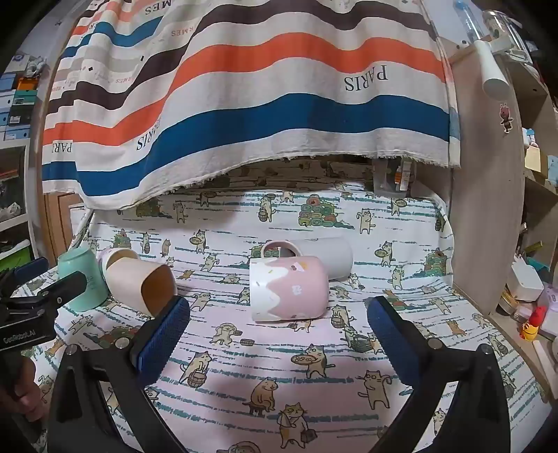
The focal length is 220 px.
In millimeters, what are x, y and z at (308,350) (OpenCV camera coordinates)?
(33, 129, 215)

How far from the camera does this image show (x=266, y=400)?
14.9 centimetres

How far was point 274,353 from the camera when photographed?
21.0 cm

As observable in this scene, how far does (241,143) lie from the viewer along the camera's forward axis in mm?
357

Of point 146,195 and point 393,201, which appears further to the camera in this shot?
point 393,201

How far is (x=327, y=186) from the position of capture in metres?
0.47

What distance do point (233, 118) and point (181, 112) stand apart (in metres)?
0.09

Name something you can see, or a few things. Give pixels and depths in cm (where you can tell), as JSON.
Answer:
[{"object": "beige cup", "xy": [140, 286], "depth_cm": 22.4}, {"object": "grey cup", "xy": [324, 258]}, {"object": "pink mug", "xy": [289, 289], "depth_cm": 23.3}]

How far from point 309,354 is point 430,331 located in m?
0.17

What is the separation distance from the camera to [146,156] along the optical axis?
1.198 ft

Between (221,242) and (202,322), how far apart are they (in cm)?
21.3

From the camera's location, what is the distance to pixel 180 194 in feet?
1.41

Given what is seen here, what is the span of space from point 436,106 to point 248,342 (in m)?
0.50

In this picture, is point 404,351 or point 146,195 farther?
point 146,195

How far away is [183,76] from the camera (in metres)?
0.28

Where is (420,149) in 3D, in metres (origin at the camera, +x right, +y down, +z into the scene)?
(0.251, -0.152, 0.297)

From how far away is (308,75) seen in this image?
28.9 cm

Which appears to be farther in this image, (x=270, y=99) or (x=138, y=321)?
(x=270, y=99)
